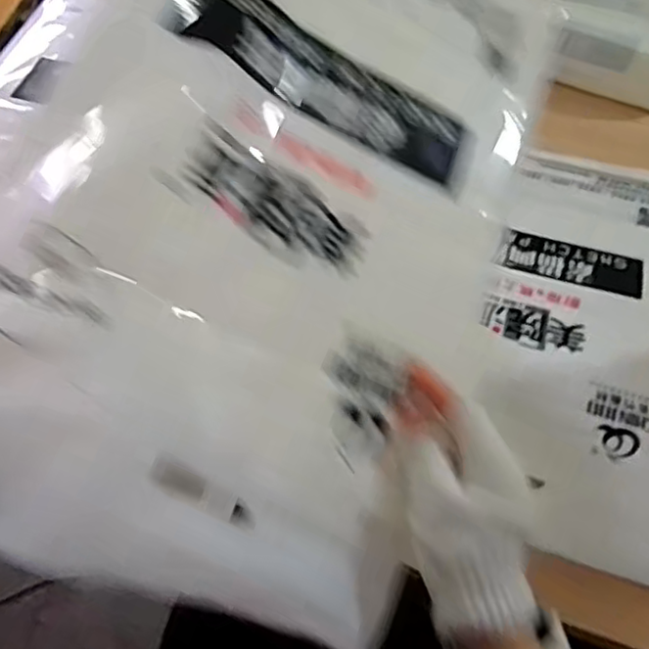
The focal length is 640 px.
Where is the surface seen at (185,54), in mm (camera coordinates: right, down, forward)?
(-76, -147, 326)

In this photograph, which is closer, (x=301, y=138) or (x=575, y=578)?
(x=301, y=138)

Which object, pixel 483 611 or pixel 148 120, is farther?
pixel 483 611

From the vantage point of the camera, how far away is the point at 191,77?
0.328 m

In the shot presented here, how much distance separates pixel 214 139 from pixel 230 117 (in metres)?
0.017

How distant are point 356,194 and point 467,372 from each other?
299 mm

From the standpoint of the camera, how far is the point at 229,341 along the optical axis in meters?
0.333

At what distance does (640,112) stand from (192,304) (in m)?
0.709

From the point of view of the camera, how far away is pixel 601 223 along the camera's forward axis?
73.5 cm

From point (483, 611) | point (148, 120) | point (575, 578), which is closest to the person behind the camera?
point (148, 120)

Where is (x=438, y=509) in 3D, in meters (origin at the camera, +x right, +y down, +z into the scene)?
(0.054, 0.092, 0.357)

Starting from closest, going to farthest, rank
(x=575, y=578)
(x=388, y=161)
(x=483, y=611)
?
(x=483, y=611)
(x=388, y=161)
(x=575, y=578)

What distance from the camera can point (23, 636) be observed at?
3.998ft

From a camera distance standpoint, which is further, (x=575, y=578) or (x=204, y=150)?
(x=575, y=578)

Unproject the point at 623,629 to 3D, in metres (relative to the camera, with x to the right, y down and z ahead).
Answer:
(0.220, 0.227, 0.561)

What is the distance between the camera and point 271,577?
0.330 m

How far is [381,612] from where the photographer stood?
1.241ft

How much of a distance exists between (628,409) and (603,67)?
0.418 m

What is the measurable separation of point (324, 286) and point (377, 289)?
0.034 meters

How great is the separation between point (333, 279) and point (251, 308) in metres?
0.055

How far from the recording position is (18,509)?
246mm

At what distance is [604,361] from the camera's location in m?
0.666

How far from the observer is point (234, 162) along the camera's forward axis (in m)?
0.344
